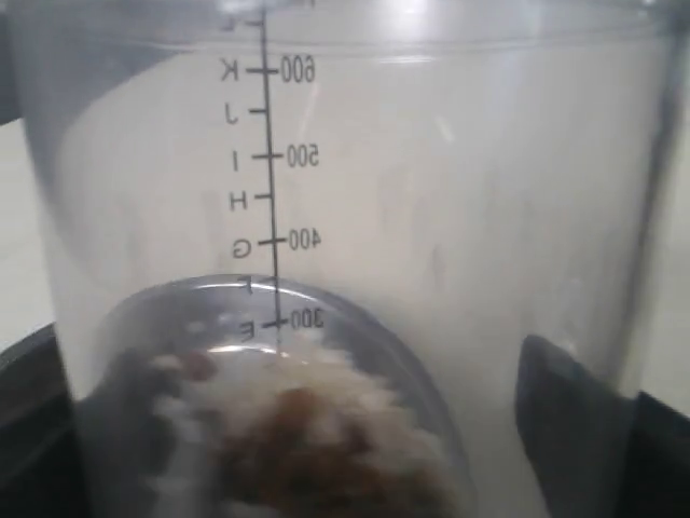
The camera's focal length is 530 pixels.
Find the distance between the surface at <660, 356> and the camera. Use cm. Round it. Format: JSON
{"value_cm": 29}

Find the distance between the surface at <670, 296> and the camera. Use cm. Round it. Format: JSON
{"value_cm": 32}

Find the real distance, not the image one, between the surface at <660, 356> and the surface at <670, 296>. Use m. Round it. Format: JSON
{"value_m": 0.05}

